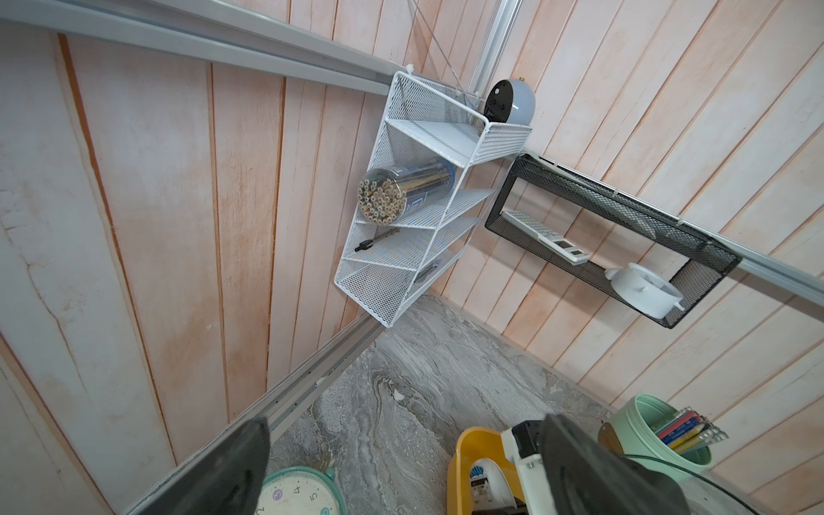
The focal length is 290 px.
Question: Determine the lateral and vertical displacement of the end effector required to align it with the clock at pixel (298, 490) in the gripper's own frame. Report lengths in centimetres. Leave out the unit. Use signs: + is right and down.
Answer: (-12.3, 28.5)

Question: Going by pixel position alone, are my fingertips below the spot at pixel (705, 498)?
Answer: no

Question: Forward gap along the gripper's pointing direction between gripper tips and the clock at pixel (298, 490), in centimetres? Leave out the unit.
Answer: 12.5

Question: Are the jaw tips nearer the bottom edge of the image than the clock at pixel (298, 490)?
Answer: no

